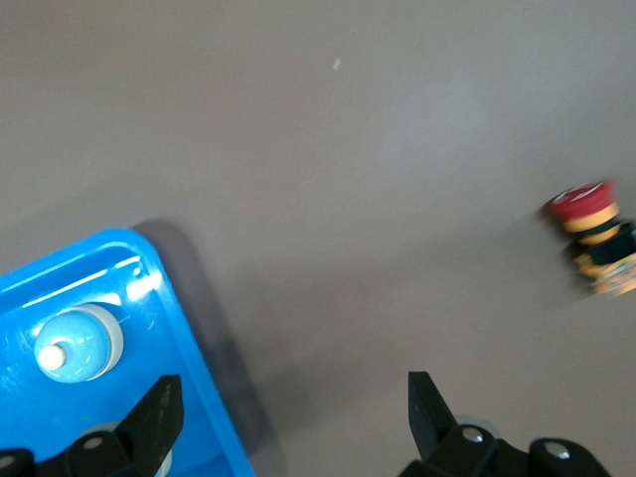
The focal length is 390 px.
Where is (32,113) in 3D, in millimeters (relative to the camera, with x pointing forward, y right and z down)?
(327, -247, -109)

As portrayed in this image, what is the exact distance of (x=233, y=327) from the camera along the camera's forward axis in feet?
1.066

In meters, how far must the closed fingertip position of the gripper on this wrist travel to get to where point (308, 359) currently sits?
0.162

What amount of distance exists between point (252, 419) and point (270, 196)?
0.629ft

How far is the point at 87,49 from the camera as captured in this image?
0.319 m

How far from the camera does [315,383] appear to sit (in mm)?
322

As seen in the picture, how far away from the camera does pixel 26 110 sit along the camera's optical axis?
0.327 m

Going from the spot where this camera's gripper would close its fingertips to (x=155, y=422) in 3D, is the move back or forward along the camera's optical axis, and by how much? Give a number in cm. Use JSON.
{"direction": "back", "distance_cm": 3.9}

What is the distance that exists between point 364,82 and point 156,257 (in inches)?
8.30

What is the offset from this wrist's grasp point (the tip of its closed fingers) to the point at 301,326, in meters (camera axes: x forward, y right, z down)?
(0.156, -0.005, 0.012)

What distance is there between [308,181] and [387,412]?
20.2 centimetres

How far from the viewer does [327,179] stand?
30.9 cm

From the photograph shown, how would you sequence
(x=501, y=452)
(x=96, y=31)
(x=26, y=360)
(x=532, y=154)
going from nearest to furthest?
(x=501, y=452) < (x=532, y=154) < (x=96, y=31) < (x=26, y=360)

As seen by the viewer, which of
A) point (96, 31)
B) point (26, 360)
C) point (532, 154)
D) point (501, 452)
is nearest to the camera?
point (501, 452)

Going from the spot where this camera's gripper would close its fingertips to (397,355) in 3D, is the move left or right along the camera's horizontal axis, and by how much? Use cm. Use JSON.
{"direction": "right", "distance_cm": 7.4}

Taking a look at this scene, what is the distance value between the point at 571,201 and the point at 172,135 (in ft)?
1.016

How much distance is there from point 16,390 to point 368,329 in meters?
0.323

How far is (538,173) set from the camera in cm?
29.3

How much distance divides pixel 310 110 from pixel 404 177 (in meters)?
0.092

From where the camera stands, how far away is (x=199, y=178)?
31.8cm

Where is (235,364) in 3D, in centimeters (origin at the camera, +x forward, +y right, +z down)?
(32.7, -7.3, 10.6)

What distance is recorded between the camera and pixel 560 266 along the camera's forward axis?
0.972 ft

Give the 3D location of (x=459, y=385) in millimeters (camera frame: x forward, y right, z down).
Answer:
(311, 113, 118)

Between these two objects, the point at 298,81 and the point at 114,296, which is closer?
the point at 298,81

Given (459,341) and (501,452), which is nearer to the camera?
(501,452)

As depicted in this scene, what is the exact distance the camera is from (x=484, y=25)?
0.290 metres
